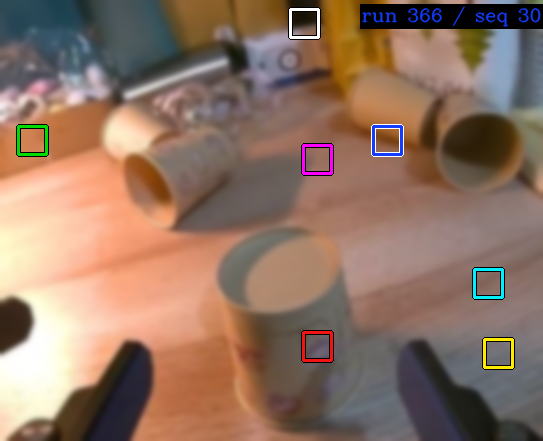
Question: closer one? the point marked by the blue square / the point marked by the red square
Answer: the point marked by the red square

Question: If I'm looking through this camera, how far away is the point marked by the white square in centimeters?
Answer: approximately 59.6 centimeters

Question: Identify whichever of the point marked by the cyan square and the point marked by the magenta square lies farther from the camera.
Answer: the point marked by the magenta square

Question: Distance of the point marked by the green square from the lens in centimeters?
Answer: approximately 50.1 centimeters

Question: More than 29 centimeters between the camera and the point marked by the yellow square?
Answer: no

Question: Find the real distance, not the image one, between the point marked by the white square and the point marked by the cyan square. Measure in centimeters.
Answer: approximately 49.3 centimeters

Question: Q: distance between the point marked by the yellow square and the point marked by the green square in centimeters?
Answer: approximately 56.9 centimeters

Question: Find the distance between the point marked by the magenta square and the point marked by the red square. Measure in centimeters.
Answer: approximately 26.5 centimeters

